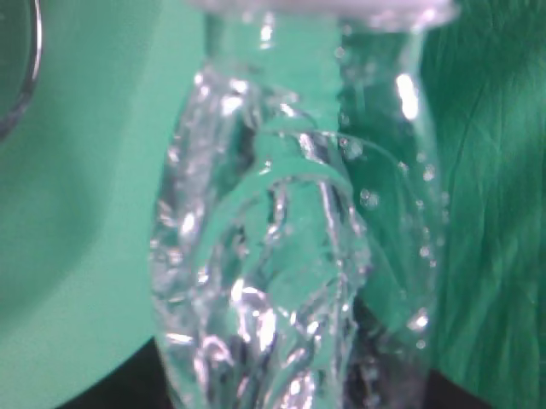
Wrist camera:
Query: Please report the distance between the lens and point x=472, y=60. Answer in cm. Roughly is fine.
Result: I'd say 41 centimeters.
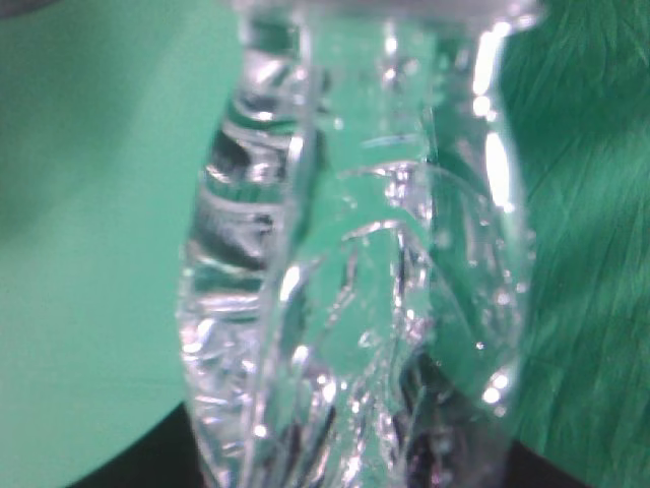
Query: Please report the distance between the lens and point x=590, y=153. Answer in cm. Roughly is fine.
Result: I'd say 40 centimeters.
